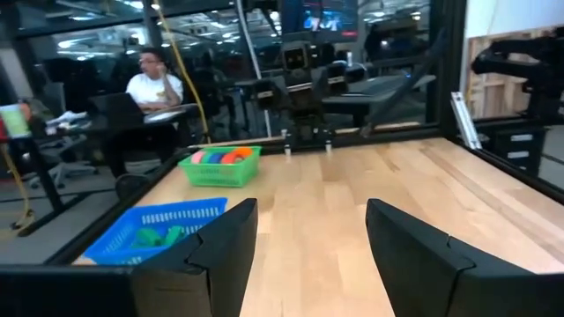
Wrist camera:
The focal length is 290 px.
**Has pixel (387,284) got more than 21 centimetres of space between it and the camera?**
no

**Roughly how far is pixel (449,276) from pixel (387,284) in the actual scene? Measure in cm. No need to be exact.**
approx. 3 centimetres

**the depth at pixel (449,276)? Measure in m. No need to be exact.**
approx. 0.06 metres

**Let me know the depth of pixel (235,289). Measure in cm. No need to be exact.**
approx. 8 centimetres

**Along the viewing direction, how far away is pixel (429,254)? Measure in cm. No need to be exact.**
approx. 7 centimetres

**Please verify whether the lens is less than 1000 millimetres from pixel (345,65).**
yes

